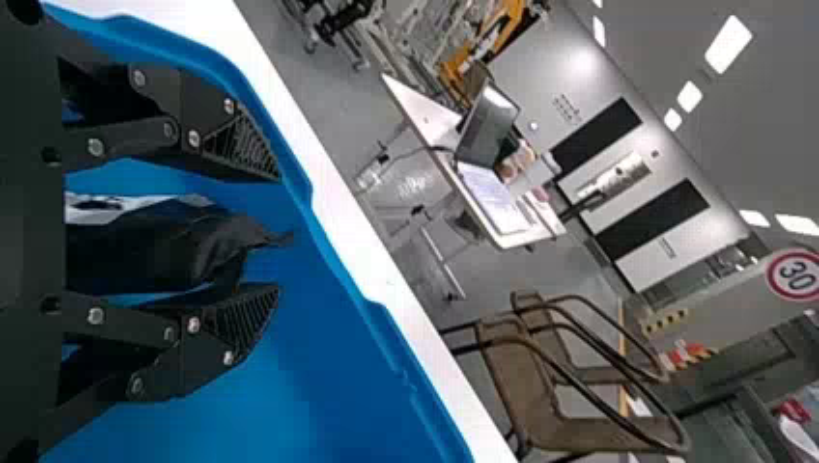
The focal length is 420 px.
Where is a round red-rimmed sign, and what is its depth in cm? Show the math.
Location: (792, 278)
Edge pixels: (792, 251), (792, 299)
Size in the image = 299 - 251 = 48 px
Physical size: about 43.8 cm
Depth = focal length * physical size / size in the image = 420 * 43.8 / 48 = 383.2 cm
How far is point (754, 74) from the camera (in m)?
4.16
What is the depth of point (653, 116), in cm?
775.0
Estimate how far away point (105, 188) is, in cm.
25.0
